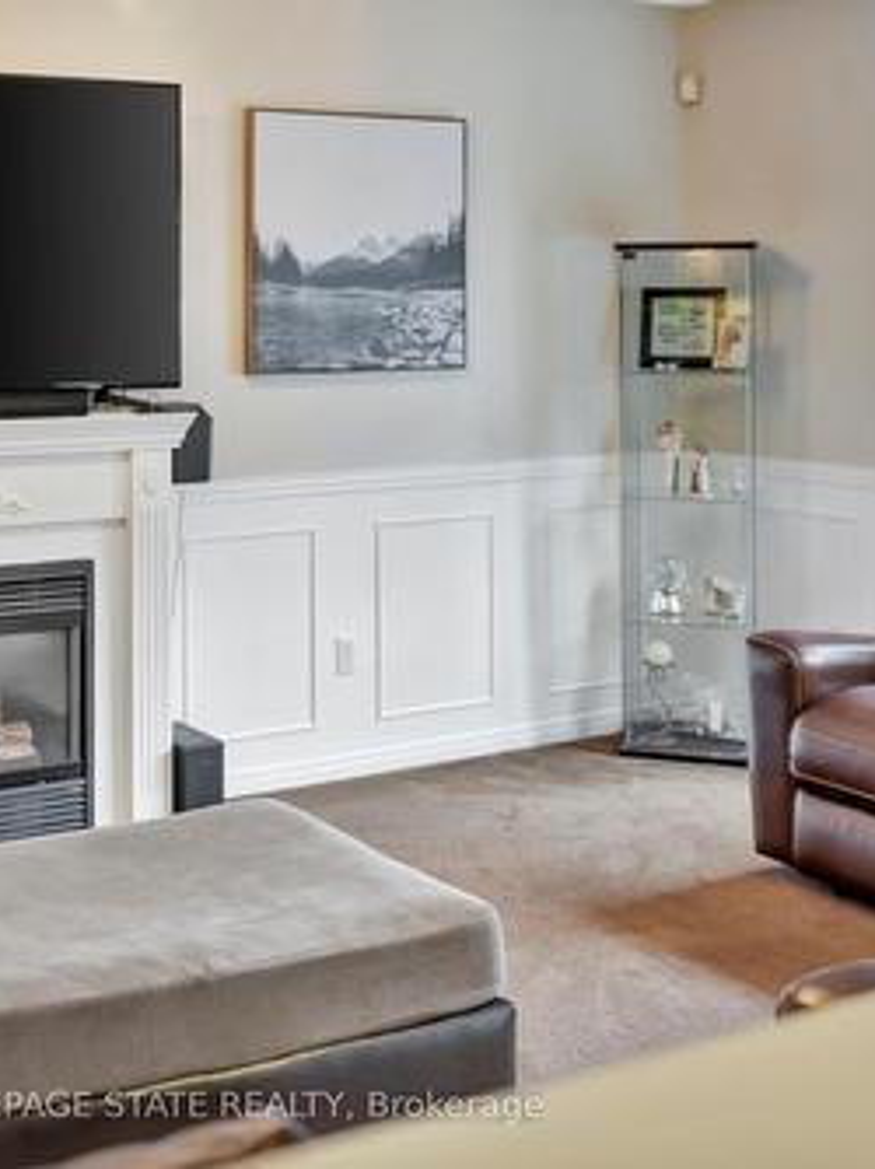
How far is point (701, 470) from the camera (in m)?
5.56
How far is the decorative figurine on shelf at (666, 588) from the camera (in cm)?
563.7
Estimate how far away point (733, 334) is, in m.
5.41
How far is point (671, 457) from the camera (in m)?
5.61
